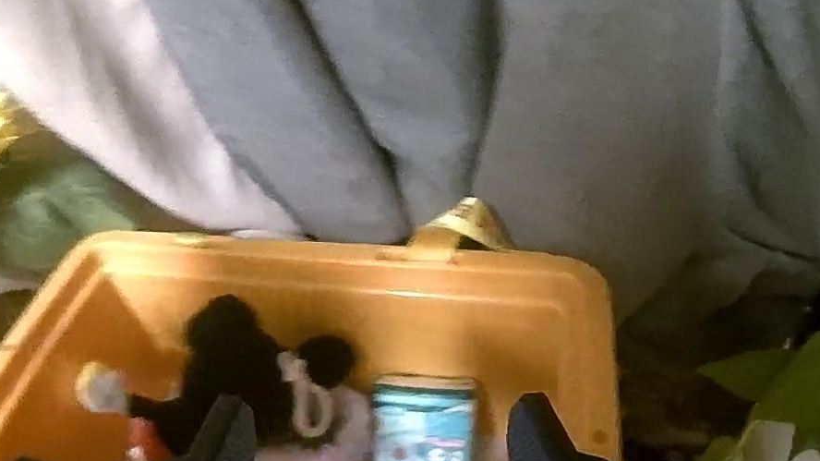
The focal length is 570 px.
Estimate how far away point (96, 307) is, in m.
0.306
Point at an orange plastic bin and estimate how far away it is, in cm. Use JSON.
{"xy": [575, 352], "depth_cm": 22.8}
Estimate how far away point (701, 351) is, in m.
0.330
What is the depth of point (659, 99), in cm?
19.4
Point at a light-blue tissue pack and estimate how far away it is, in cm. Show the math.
Location: (425, 440)
Opposite edges: (373, 439), (476, 439)
Size in pixels = 476 − 373 = 103 px
True size ≈ 5.4 cm
Depth = focal length × true size ÷ size in pixels = 570 × 5.4 ÷ 103 = 29.9 cm
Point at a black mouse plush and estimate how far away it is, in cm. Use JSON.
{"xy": [234, 361], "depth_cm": 25.4}
